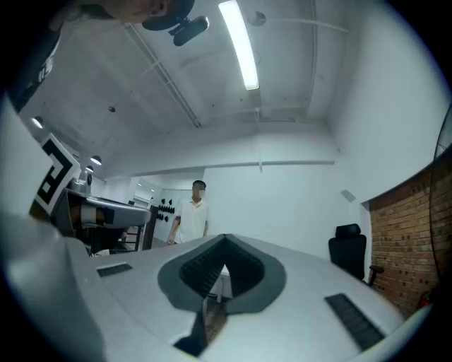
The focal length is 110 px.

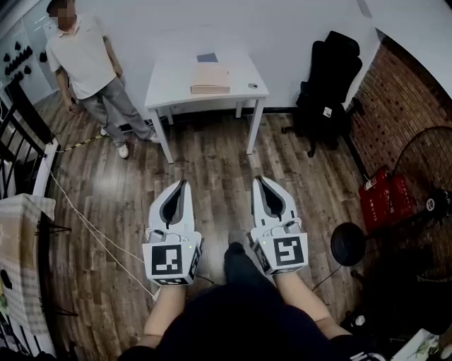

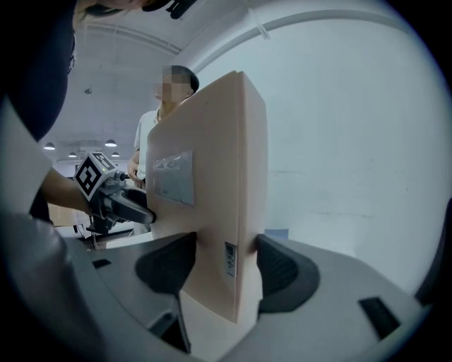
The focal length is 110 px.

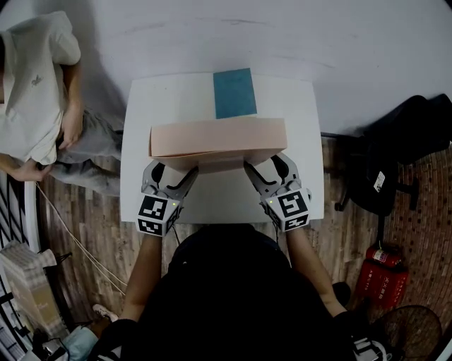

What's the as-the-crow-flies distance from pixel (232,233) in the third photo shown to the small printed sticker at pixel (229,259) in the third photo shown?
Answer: 0.03 m
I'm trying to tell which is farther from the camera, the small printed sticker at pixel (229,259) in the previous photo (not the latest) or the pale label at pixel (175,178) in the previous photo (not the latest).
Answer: the pale label
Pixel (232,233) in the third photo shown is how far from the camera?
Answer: 0.07 m
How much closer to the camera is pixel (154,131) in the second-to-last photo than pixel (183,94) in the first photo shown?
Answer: 1.75 m
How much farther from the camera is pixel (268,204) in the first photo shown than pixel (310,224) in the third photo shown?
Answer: 1.07 m
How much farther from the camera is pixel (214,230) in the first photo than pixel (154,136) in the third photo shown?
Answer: 1.36 m
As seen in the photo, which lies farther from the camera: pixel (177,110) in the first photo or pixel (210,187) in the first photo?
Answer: pixel (177,110) in the first photo
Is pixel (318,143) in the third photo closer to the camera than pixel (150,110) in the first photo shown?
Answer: yes
